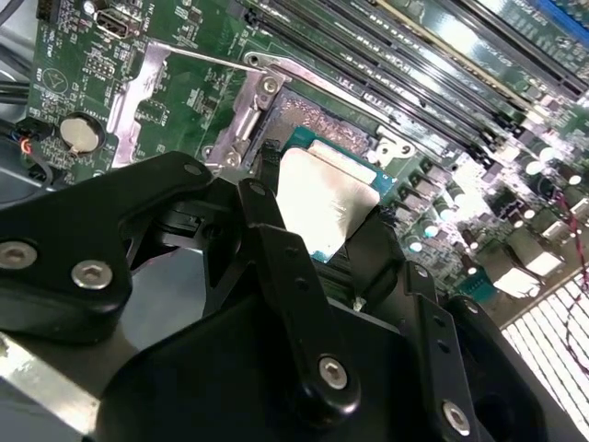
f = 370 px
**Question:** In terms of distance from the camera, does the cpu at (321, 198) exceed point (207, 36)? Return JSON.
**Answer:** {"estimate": false}

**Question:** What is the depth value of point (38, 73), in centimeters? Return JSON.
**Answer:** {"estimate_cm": 18.3}

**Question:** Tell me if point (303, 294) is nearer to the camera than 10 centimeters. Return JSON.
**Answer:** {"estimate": true}

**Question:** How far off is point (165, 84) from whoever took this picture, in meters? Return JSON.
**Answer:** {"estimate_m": 0.185}

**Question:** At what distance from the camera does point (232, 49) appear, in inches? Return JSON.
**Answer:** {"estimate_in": 6.9}

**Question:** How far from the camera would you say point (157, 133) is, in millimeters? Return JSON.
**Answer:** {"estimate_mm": 200}

